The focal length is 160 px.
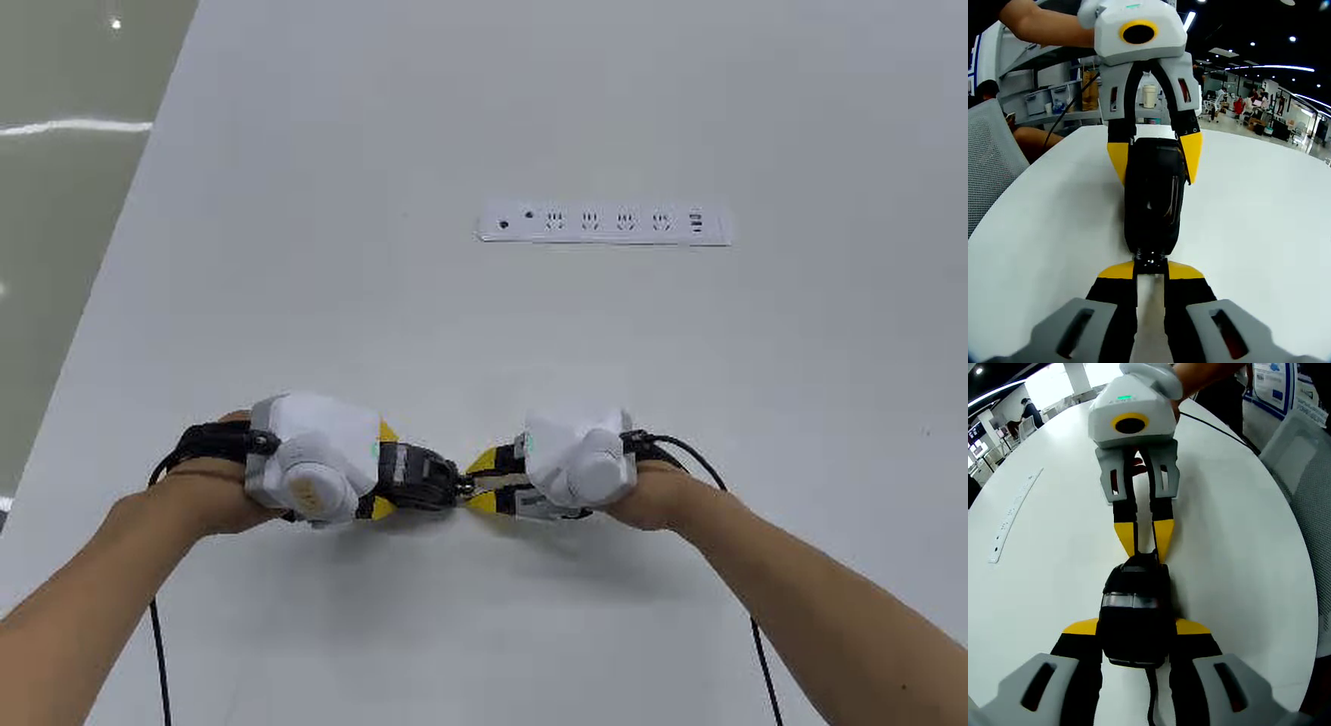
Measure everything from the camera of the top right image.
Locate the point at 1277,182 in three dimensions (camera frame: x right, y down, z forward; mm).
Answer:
(260, 0, 248)

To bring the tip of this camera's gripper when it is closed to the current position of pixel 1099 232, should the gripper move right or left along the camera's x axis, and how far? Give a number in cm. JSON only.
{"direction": "left", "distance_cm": 5.9}

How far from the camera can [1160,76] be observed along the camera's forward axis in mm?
129

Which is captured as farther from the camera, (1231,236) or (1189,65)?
(1231,236)

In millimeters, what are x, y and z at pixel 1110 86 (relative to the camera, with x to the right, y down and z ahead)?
(-38, -92, 131)

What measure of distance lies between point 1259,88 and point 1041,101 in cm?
647.1

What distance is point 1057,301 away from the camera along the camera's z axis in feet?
0.289

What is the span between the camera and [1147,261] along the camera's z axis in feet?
0.361

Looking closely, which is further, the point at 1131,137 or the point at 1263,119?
the point at 1263,119

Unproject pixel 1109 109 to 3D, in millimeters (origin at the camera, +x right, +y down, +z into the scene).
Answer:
(-38, -68, 137)

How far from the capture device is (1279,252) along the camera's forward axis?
12.6 centimetres

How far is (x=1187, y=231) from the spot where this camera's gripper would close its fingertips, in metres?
0.051

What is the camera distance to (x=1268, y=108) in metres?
3.556

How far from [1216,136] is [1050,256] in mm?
483

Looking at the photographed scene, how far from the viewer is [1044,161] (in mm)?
285

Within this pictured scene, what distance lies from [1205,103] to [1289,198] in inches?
165.97

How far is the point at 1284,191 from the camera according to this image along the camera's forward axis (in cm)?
22.6

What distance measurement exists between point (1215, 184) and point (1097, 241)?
18.5cm

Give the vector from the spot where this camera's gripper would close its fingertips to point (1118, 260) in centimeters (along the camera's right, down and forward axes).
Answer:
(-3.6, 0.5, 0.7)

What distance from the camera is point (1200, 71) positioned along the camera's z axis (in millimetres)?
3688

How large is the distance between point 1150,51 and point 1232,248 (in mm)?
204

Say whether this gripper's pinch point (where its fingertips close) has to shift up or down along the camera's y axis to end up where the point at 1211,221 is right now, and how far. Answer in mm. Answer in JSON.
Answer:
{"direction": "up", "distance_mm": 19}

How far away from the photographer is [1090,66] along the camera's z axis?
5.911 ft

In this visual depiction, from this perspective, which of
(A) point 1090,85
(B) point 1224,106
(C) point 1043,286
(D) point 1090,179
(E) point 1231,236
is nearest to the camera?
(C) point 1043,286

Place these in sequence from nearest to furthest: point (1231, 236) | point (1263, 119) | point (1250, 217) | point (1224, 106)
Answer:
point (1231, 236) < point (1250, 217) < point (1263, 119) < point (1224, 106)

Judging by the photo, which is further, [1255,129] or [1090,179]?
[1255,129]

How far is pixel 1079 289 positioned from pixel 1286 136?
534.5cm
